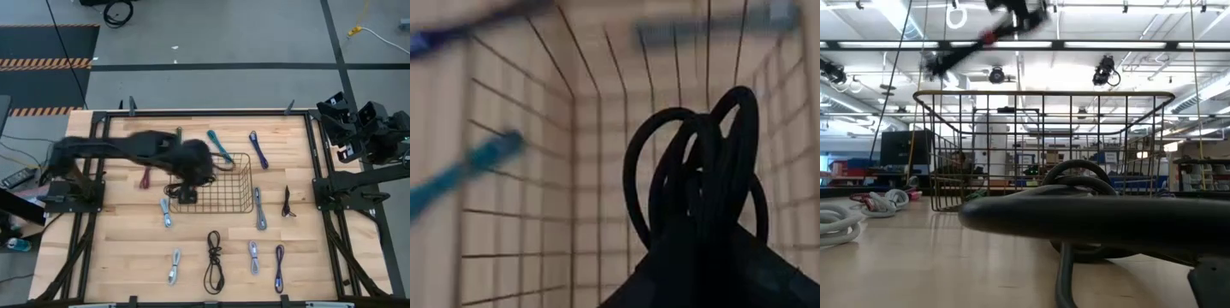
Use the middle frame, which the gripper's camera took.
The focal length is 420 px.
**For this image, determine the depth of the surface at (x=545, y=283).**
Around 375 millimetres.

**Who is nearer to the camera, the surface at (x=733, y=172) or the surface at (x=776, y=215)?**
The surface at (x=733, y=172) sits closer.

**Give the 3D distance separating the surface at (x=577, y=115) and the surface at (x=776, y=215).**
204 millimetres

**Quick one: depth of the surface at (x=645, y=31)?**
Roughly 410 millimetres.

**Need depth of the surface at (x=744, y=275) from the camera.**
Close to 72 millimetres.

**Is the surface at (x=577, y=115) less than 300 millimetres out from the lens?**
No.

